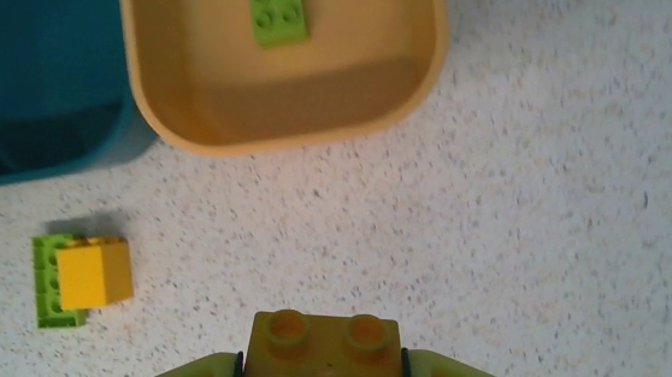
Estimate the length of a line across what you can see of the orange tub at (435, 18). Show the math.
True size ≈ 16.6 cm
Opposite edges: (124, 33), (448, 33)
Size in the image = 448 − 124 = 324 px
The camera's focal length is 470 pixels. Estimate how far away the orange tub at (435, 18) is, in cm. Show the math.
Distance = focal length × true size / size in the image = 470 × 16.6 / 324 = 24.1 cm
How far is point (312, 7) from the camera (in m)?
0.297
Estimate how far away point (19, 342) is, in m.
0.335
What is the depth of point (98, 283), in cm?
29.1
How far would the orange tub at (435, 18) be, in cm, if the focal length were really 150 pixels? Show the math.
Distance = focal length × true size / size in the image = 150 × 16.6 / 324 = 7.7 cm
